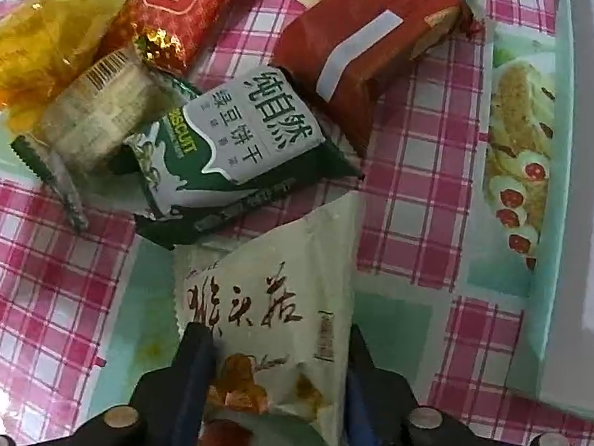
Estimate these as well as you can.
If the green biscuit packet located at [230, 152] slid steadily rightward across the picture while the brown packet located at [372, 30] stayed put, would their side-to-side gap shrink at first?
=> yes
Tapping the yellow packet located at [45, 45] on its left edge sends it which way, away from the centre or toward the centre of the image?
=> toward the centre
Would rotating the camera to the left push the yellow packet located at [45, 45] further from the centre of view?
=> no
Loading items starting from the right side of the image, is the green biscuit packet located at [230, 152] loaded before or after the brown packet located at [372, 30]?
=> after
